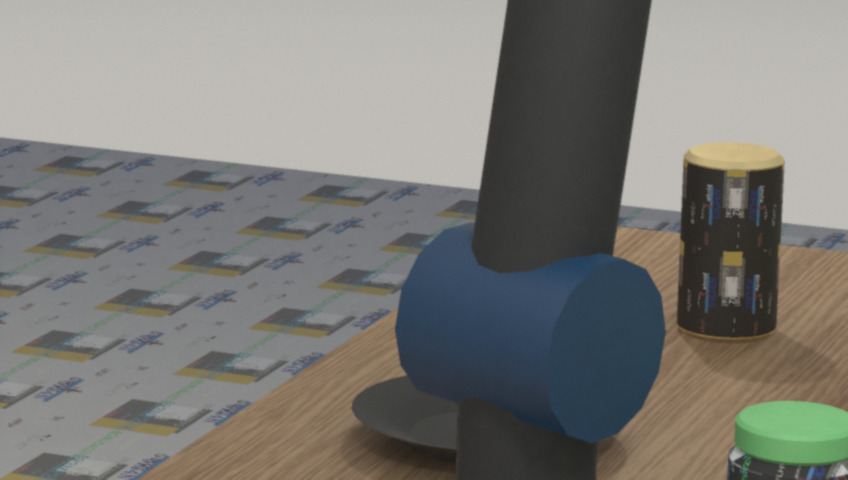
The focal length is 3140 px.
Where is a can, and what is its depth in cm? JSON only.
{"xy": [730, 242], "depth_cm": 203.8}
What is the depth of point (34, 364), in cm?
521.3
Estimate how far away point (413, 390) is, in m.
1.89
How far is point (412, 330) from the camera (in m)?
1.52
